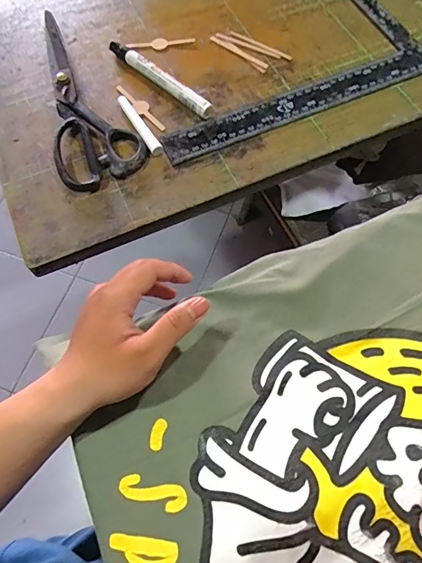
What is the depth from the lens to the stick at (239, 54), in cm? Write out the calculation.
Opposite edges: (210, 36), (268, 67)
Physical span across the view: about 7.3 cm
Apparent span = sqrt((268 - 210)^2 + (67 - 36)^2) = 66 px
Focal length: about 410 px
Distance from the camera = focal length * physical span / apparent span = 410 * 7.3 / 66 = 45.3 cm
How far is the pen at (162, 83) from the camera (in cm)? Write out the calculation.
Opposite edges: (110, 42), (210, 113)
Physical span across the view: about 13.0 cm
Apparent span = sqrt((210 - 110)^2 + (113 - 42)^2) = 123 px
Distance from the camera = focal length * physical span / apparent span = 410 * 13.0 / 123 = 43.3 cm
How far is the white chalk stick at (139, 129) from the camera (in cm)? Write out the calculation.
Opposite edges: (120, 95), (159, 154)
Physical span across the view: about 7.0 cm
Apparent span = sqrt((159 - 120)^2 + (154 - 95)^2) = 71 px
Distance from the camera = focal length * physical span / apparent span = 410 * 7.0 / 71 = 40.4 cm
